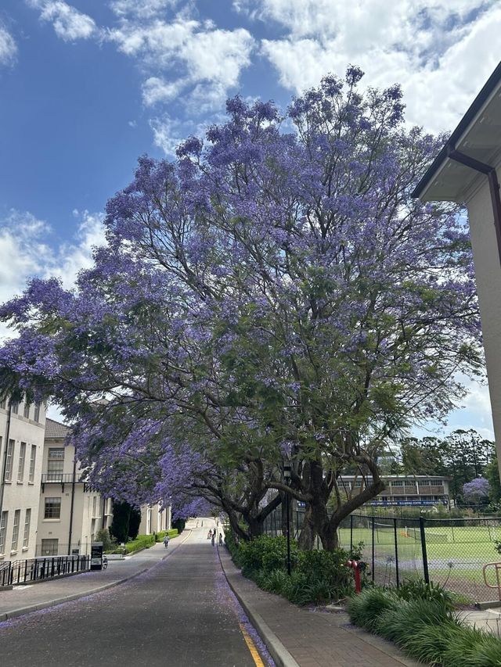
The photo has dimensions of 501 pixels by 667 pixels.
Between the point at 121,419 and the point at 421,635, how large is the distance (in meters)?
9.24

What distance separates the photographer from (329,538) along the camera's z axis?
13.7m

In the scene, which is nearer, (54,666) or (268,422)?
(54,666)

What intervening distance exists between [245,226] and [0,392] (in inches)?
248

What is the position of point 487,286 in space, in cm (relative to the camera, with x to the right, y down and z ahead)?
(323, -64, 779)

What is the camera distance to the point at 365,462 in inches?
456

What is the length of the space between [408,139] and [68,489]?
37918mm

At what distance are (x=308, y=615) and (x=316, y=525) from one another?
3058 mm

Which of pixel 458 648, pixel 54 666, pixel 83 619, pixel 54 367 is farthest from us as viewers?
pixel 83 619

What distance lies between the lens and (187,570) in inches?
1265

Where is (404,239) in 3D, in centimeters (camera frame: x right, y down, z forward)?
(364, -222, 1351)

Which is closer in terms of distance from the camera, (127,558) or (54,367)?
(54,367)

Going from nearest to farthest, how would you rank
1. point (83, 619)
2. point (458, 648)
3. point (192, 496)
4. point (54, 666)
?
point (458, 648) → point (54, 666) → point (83, 619) → point (192, 496)

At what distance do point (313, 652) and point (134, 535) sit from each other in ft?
180

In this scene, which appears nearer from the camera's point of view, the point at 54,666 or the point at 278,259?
the point at 54,666

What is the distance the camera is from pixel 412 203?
45.5 ft

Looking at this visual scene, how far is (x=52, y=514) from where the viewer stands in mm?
43000

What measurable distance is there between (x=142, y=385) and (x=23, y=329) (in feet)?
9.89

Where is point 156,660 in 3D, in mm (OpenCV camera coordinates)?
(-1347, 4711, 8211)

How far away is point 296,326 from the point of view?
11500 millimetres

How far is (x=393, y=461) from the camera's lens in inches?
543

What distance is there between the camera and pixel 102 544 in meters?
34.0

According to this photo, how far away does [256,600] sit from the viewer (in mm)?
14531
